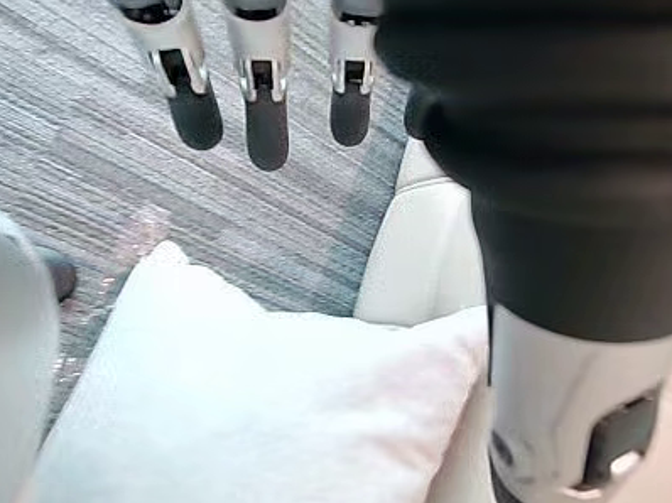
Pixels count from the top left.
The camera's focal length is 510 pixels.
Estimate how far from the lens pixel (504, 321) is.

0.075 m

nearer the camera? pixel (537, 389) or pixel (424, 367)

pixel (537, 389)

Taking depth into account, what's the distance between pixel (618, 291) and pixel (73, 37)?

0.638 m

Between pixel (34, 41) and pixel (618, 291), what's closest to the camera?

pixel (618, 291)

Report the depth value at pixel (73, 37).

0.562 m

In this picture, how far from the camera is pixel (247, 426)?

0.373 m

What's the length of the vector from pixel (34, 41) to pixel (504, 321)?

0.624 m

